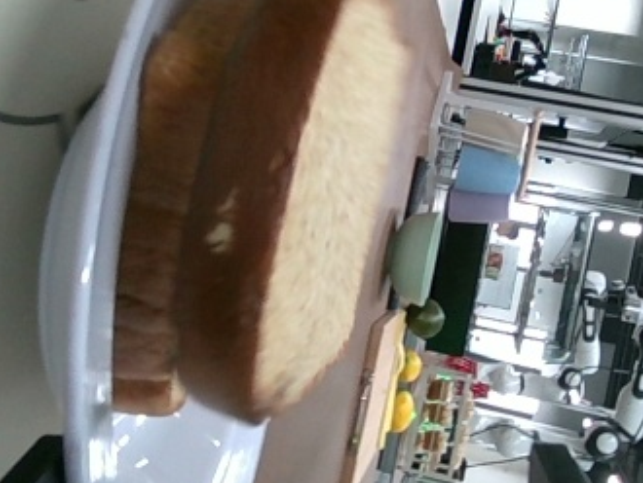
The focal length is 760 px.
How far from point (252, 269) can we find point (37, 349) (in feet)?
0.30

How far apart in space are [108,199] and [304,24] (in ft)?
0.19

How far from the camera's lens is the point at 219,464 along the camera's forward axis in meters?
0.28

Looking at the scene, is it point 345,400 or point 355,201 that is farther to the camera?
point 345,400

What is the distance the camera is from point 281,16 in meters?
0.17

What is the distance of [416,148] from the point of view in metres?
1.09

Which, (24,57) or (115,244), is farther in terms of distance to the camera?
(24,57)

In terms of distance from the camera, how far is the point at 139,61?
155mm

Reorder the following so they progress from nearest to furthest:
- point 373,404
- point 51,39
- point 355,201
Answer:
1. point 51,39
2. point 355,201
3. point 373,404

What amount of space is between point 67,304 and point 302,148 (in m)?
0.06

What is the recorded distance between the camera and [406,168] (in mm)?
1029

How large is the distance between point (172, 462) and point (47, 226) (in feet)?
0.32

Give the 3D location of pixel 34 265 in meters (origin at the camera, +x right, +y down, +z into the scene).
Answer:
(-0.079, 0.006, 0.211)

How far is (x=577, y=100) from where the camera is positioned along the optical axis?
140.8 cm

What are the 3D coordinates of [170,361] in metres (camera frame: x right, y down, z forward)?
(-0.034, 0.027, 0.176)

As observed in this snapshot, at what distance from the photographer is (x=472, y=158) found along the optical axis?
1275 millimetres

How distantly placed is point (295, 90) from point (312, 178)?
0.082 ft

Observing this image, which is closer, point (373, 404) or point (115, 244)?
point (115, 244)

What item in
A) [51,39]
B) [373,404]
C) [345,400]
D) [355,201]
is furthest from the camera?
[373,404]

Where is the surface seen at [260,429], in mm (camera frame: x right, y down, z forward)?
(-26, 80, 331)

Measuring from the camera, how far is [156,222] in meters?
0.16

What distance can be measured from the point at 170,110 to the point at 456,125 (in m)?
1.16

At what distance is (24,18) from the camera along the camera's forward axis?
0.603ft
